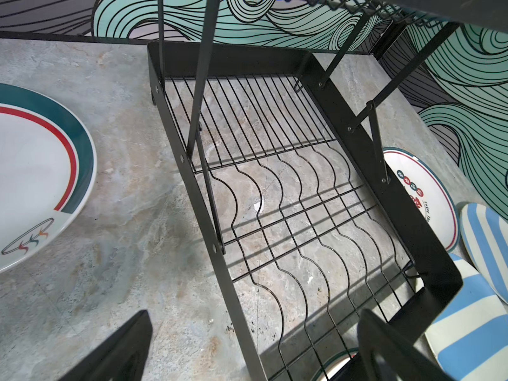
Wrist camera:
Tell me the horizontal and vertical moves to align the end effector with the plate at pixel (24, 151). (in mm)
=> Left: 240 millimeters / up: 25 millimeters.
Estimate the camera's range to the plate at pixel (24, 151). (in mm)
=> 223 millimeters.
